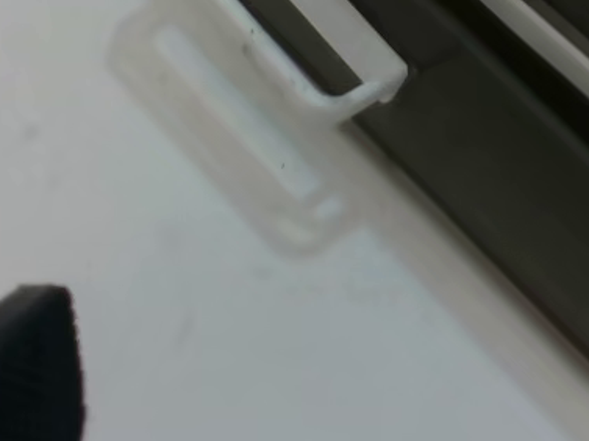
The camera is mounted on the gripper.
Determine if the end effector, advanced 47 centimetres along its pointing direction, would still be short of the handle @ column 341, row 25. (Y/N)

N

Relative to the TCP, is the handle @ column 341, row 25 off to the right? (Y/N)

N

